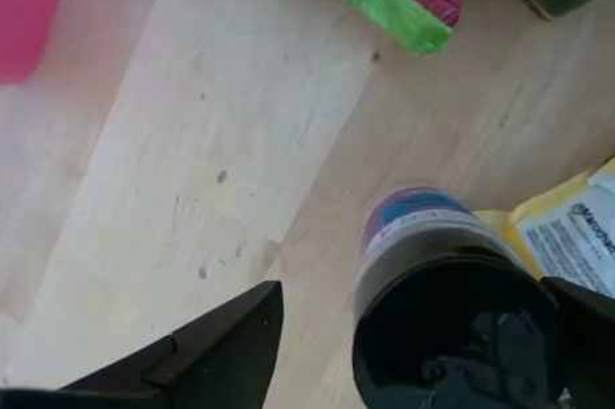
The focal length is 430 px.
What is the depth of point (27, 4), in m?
0.161
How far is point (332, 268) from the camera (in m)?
0.199
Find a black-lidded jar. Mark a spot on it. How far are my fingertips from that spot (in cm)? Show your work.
Where the fingertips would meet: at (406, 292), depth ≈ 11.0 cm
Black-lidded jar: at (449, 322), depth ≈ 8.3 cm
Forward = object depth - fingertip depth = 8.3 - 11.0 = -2.7 cm
Right of the fingertips ≈ 0.6 cm
Down from the fingertips ≈ 0.1 cm
Straight-line distance = √(forward² + right² + down²) = √((-2.7)² + 0.6² + 0.1²) = 2.8 cm
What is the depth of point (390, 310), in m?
0.084
